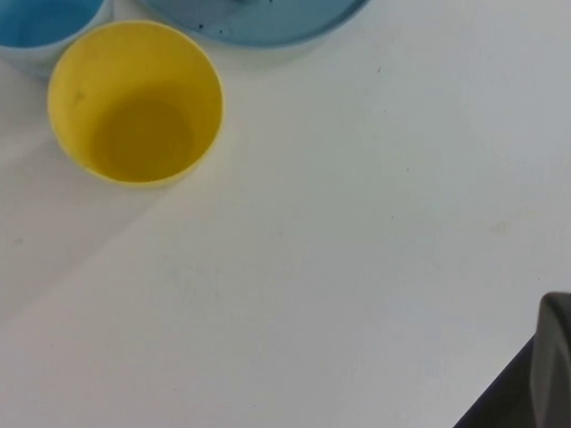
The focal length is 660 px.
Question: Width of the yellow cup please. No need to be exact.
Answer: Around 76 millimetres, I'd say.

